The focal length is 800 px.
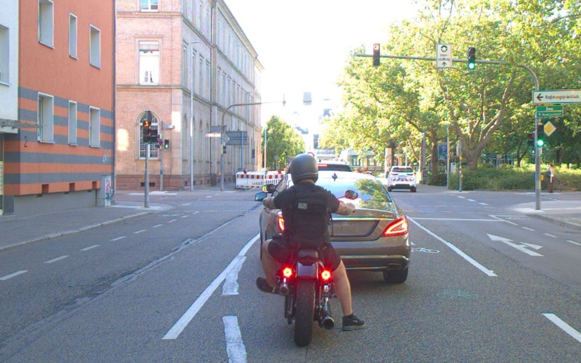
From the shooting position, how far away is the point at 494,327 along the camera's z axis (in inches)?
301

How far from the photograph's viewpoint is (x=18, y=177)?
22.5m

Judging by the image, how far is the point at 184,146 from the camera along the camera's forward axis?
51082 mm

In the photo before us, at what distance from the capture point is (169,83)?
48675 mm

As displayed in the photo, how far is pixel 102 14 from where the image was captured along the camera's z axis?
2998 centimetres

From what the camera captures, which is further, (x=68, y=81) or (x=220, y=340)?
(x=68, y=81)

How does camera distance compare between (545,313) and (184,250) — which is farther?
(184,250)

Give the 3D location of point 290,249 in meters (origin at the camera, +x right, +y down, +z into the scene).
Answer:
(0.00, 0.58, 7.22)

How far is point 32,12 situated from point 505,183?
36.5 m

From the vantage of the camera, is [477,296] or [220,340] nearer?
[220,340]

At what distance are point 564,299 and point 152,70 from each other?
157ft

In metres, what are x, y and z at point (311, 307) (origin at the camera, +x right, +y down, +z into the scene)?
(0.18, 1.01, 6.73)

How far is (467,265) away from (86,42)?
19.3m

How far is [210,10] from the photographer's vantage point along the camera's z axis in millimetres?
60727

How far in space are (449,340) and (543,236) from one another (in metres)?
12.1

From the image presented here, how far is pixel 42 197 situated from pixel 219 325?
18000mm

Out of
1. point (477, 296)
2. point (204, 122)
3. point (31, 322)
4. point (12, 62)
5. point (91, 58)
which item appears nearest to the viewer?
point (31, 322)

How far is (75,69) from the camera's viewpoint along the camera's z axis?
26911mm

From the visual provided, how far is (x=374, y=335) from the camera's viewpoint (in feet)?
24.3

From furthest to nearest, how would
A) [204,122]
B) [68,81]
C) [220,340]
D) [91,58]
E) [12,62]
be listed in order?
1. [204,122]
2. [91,58]
3. [68,81]
4. [12,62]
5. [220,340]

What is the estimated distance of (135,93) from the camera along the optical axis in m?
48.8

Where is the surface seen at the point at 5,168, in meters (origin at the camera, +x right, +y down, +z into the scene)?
(-7.74, -0.35, 22.40)

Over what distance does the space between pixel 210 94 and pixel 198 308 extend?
52.4 meters
